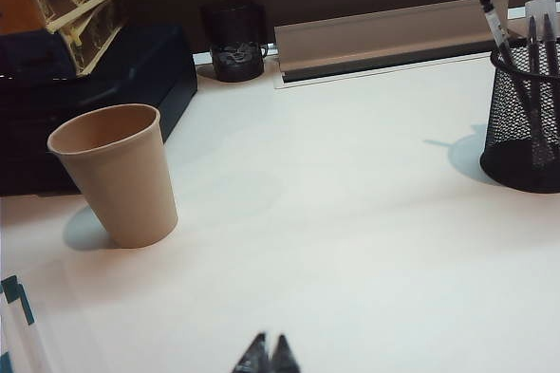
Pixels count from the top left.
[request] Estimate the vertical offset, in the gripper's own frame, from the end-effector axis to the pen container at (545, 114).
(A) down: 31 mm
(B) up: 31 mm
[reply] (A)
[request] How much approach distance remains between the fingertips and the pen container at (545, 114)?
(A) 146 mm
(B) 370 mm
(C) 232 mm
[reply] (C)
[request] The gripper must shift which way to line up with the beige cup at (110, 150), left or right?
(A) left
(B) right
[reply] (A)
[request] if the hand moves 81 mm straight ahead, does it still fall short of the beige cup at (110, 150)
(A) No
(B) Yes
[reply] (B)
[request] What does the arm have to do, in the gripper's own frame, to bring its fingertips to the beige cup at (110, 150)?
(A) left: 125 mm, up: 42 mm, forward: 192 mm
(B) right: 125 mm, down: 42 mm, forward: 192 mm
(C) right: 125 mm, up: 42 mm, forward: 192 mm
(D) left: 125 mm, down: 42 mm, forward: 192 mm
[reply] (D)
